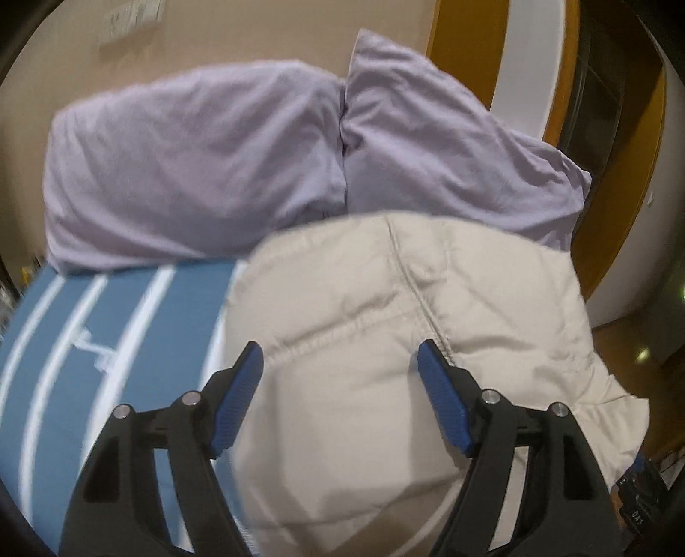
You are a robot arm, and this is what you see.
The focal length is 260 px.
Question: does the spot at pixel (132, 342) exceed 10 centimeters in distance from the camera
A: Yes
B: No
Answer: A: Yes

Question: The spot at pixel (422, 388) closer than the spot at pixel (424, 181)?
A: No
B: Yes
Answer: B: Yes

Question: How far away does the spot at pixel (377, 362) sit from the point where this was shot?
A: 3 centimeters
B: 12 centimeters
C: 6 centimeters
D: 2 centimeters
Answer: B: 12 centimeters

